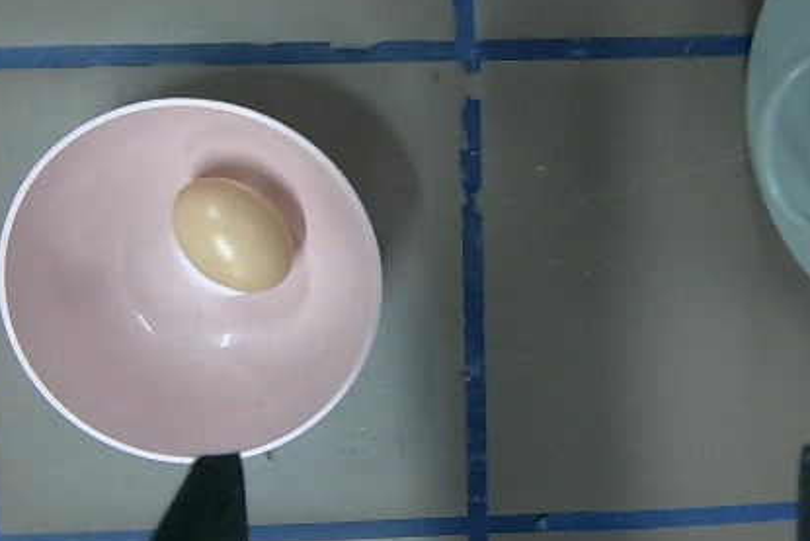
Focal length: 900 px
The physical width of the egg comes out to 5.7 centimetres.
By my estimate, the egg is 38.5 centimetres from the camera.
